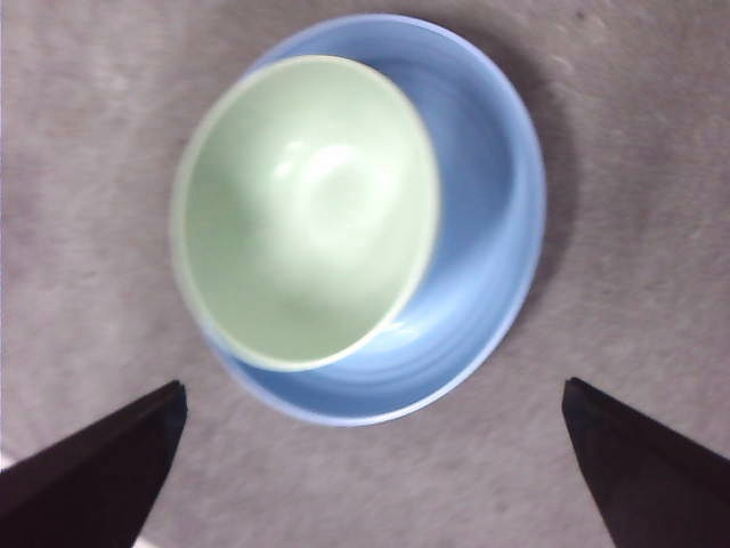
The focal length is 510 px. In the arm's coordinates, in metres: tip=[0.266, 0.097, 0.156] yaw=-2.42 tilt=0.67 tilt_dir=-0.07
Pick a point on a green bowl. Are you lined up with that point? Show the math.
Green bowl: pixel (306, 208)
Spot straight below the gripper: (516, 358)
Offset right in the picture ~ -0.114 m
Offset up in the picture ~ 0.081 m
Picture right, in the arm's axes = (cos(yaw), sin(yaw)) = (cos(-2.42), sin(-2.42)) = (-0.751, -0.661)
Picture up, in the arm's axes = (-sin(yaw), cos(yaw)) = (0.661, -0.751)
Move = offset right * picture right + offset up * picture up = -0.114 * (-0.751, -0.661) + 0.081 * (0.661, -0.751) = (0.139, 0.015) m
New position = tip + move = (0.266, 0.097) + (0.139, 0.015) = (0.405, 0.112) m
Distance to move = sqrt(0.139**2 + 0.015**2) = 0.140 m
Lined up (within 0.02 m)? 0.140 >= 0.02, so no
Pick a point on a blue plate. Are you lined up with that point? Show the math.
Blue plate: pixel (491, 206)
Spot straight below the gripper: (516, 358)
Offset right in the picture ~ -0.010 m
Offset up in the picture ~ 0.073 m
Picture right, in the arm's axes = (cos(yaw), sin(yaw)) = (cos(-2.42), sin(-2.42)) = (-0.751, -0.661)
Picture up, in the arm's axes = (-sin(yaw), cos(yaw)) = (0.661, -0.751)
Move = offset right * picture right + offset up * picture up = -0.010 * (-0.751, -0.661) + 0.073 * (0.661, -0.751) = (0.056, -0.048) m
New position = tip + move = (0.266, 0.097) + (0.056, -0.048) = (0.322, 0.049) m
Distance to move = sqrt(0.056**2 + (-0.048)**2) = 0.074 m
Lined up (within 0.02 m)? 0.074 >= 0.02, so no
